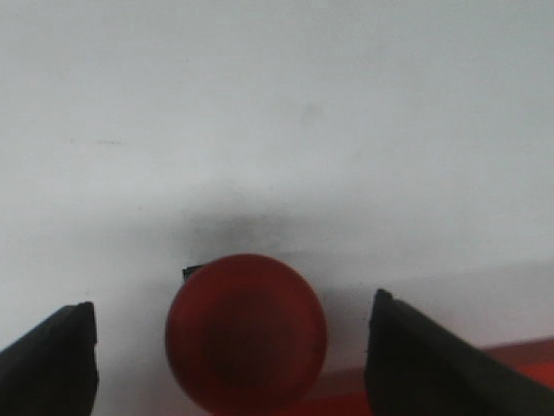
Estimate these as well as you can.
What's the grasp width for the red button at 247,335? Use a full sentence.

Side to side, the width of the red button at 247,335 is about 0.039 m.

